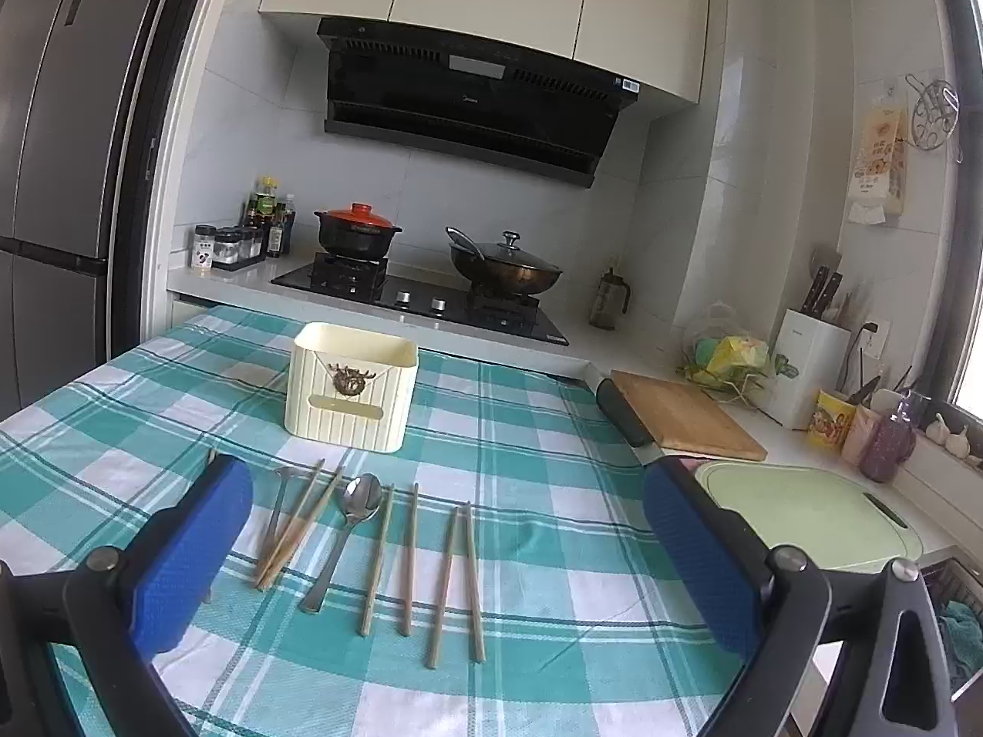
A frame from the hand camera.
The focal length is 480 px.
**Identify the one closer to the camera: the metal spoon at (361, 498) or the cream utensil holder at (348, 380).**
metal spoon

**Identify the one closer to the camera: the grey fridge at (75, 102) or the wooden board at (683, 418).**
wooden board

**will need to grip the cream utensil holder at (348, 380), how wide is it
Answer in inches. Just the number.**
6.2

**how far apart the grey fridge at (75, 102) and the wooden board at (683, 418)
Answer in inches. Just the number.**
61.8

